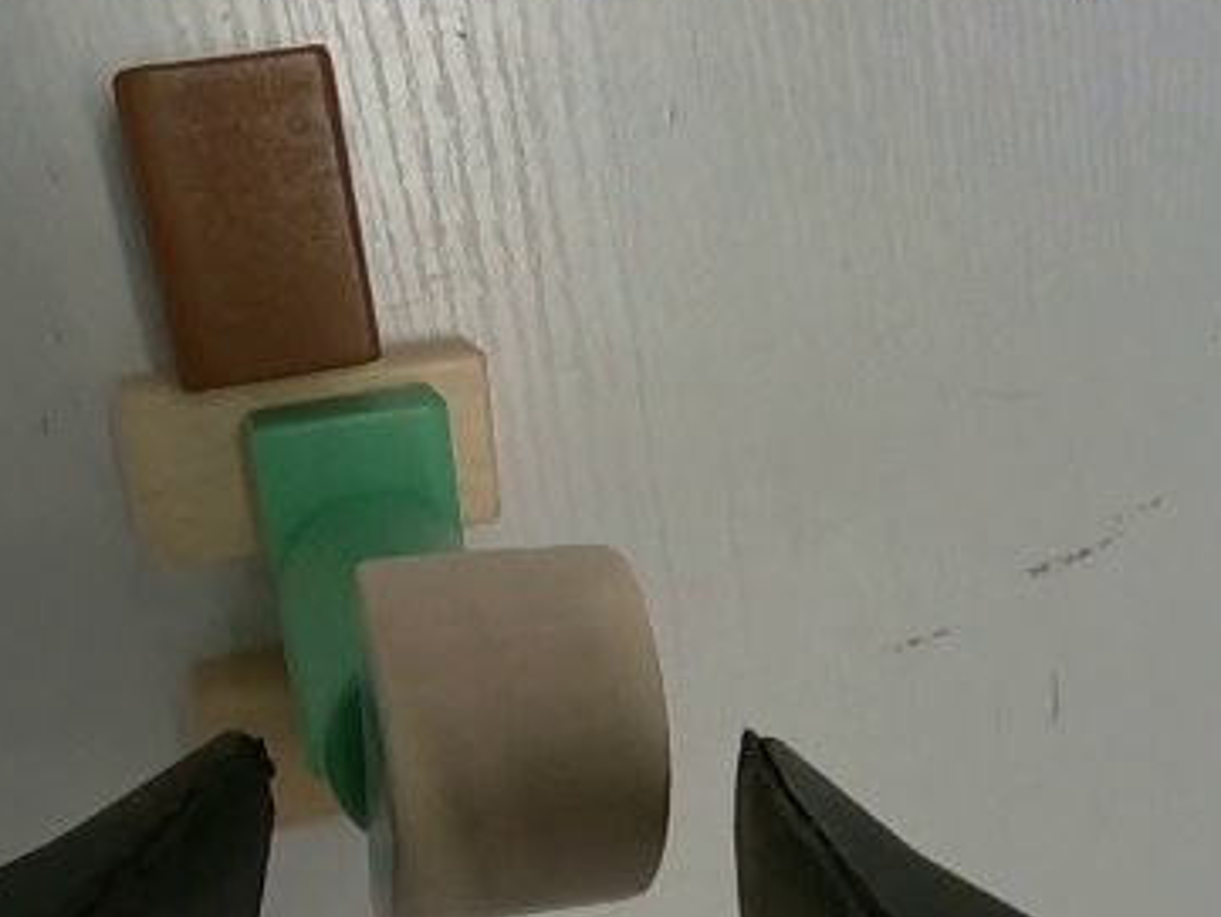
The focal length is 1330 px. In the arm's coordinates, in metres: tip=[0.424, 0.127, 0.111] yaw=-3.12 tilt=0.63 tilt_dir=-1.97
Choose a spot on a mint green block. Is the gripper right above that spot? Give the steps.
Mint green block: pixel (356, 472)
Spot straight below the gripper: (499, 766)
Gap right in the image ~ -0.005 m
Gap up in the image ~ 0.020 m
Image right, in the arm's axes = (cos(yaw), sin(yaw)) = (cos(-3.12), sin(-3.12)) = (-1.000, -0.022)
Image up, in the arm's axes = (-sin(yaw), cos(yaw)) = (0.022, -1.000)
Move = gap right * image right + gap up * image up = -0.005 * (-1.000, -0.022) + 0.020 * (0.022, -1.000) = (0.005, -0.020) m
New position = tip + move = (0.424, 0.127) + (0.005, -0.020) = (0.429, 0.107) m
Distance to move = sqrt(0.005**2 + (-0.020)**2) = 0.021 m
Lined up (within 0.02 m)? 0.021 >= 0.02, so no
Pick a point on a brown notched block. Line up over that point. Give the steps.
Brown notched block: pixel (235, 140)
Spot straight below the gripper: (499, 766)
Gap right in the image ~ -0.021 m
Gap up in the image ~ 0.068 m
Image right, in the arm's axes = (cos(yaw), sin(yaw)) = (cos(-3.12), sin(-3.12)) = (-1.000, -0.022)
Image up, in the arm's axes = (-sin(yaw), cos(yaw)) = (0.022, -1.000)
Move = gap right * image right + gap up * image up = -0.021 * (-1.000, -0.022) + 0.068 * (0.022, -1.000) = (0.022, -0.068) m
New position = tip + move = (0.424, 0.127) + (0.022, -0.068) = (0.446, 0.059) m
Distance to move = sqrt(0.022**2 + (-0.068)**2) = 0.071 m
Already lined up (within 0.02 m)? 0.071 >= 0.02, so no
